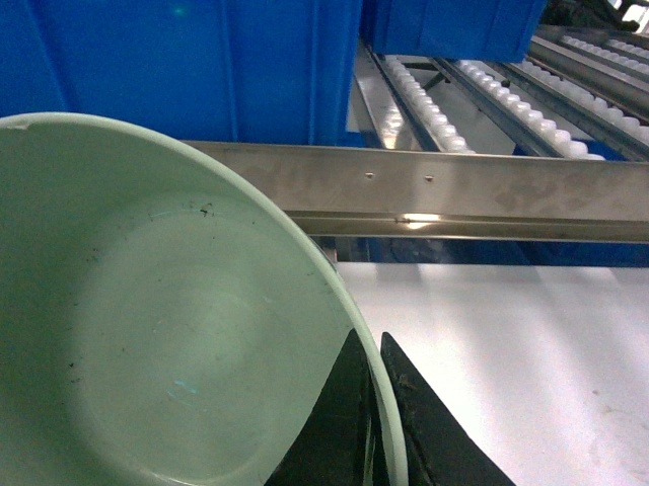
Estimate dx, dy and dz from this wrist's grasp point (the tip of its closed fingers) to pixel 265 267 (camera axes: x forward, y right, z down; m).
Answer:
(0.001, -0.026, -0.019)

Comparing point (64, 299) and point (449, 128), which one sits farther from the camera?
point (449, 128)

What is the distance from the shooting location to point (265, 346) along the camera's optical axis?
110mm

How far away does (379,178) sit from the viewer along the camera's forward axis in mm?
389

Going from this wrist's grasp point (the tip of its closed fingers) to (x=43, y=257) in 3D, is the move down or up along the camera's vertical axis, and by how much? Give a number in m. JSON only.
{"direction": "up", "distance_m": 0.021}

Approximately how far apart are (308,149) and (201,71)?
107mm

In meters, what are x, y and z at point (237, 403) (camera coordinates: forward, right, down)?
(0.113, -0.027, 0.043)

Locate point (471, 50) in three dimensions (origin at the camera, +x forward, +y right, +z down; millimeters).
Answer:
(822, 280, -411)

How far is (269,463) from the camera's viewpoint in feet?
0.356

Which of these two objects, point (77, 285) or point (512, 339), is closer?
point (77, 285)

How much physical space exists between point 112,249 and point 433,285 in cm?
44.3

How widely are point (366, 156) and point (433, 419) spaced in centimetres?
32.3

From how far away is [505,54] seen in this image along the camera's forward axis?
0.835 meters

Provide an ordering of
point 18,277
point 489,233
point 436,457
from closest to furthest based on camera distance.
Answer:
point 436,457 → point 18,277 → point 489,233

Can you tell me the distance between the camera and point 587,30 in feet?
4.127

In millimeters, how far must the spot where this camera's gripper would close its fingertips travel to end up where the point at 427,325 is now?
384

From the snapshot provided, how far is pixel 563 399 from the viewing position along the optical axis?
419 millimetres

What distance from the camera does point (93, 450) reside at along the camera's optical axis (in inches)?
4.52

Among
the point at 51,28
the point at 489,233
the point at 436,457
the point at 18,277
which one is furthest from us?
the point at 489,233

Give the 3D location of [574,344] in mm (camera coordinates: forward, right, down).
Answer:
(468, 279, 110)

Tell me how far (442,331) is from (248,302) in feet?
1.285

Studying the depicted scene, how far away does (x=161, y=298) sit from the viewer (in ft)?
0.371

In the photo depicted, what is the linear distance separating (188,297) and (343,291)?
5.0 cm

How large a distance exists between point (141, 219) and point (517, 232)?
16.93 inches

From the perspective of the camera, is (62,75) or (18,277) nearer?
(18,277)

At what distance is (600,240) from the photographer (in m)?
0.467

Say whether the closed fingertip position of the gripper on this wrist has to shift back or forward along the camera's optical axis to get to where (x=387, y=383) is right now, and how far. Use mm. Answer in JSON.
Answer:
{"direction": "back", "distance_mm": 25}
